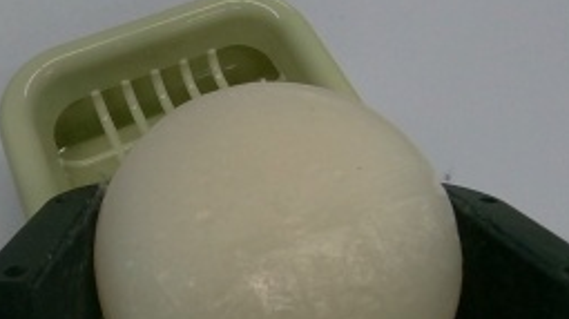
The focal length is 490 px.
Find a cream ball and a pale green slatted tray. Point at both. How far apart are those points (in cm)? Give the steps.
Cream ball: at (277, 242), depth: about 7.2 cm
Pale green slatted tray: at (92, 92), depth: about 13.2 cm
Offset in the image plane: about 5.5 cm
Depth offset = 13.2 - 7.2 = 6.0 cm
Straight-line distance = sqrt(offset in the image plane^2 + depth offset^2) = sqrt(5.5^2 + 6.0^2) = 8.1 cm
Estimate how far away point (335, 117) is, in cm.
8.3
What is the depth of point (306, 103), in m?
0.085
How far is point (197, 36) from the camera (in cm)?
13.3
